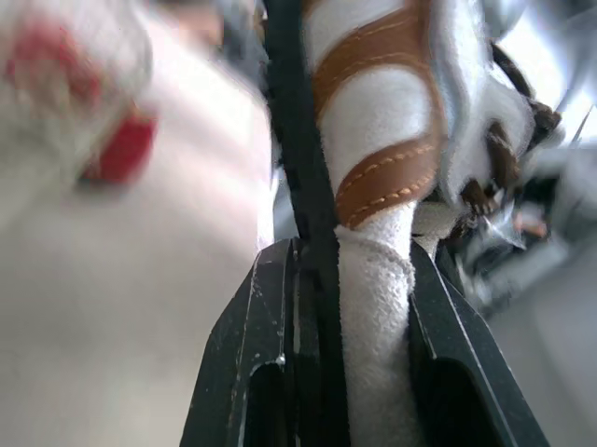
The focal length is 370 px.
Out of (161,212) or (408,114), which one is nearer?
(408,114)

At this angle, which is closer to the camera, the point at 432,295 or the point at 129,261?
the point at 432,295

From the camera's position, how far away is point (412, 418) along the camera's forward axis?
5.7cm

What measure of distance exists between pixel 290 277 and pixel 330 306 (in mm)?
11

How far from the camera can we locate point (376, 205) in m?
0.064

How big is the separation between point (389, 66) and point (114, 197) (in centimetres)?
24.4

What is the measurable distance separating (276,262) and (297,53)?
4.8cm

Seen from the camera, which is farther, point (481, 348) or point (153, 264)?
point (153, 264)

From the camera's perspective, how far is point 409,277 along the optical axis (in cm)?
6.2

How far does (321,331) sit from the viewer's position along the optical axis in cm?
6.5

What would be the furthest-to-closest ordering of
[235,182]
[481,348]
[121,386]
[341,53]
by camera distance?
1. [235,182]
2. [121,386]
3. [341,53]
4. [481,348]

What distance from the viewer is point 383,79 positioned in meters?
0.071

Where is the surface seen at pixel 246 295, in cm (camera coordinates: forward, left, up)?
(6.7, 1.0, -1.3)

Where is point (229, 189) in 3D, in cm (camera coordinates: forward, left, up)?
(39.9, 7.6, 3.5)

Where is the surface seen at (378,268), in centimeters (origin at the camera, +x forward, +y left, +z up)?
(6.0, -1.3, -0.8)

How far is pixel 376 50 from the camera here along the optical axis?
7.3 centimetres

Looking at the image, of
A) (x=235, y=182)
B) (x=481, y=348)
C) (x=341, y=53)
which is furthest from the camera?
(x=235, y=182)

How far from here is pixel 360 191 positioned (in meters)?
0.066

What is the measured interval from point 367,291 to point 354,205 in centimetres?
1.6

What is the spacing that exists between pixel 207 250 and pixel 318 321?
253mm

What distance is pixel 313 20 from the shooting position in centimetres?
8.2

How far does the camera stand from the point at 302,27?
84 millimetres
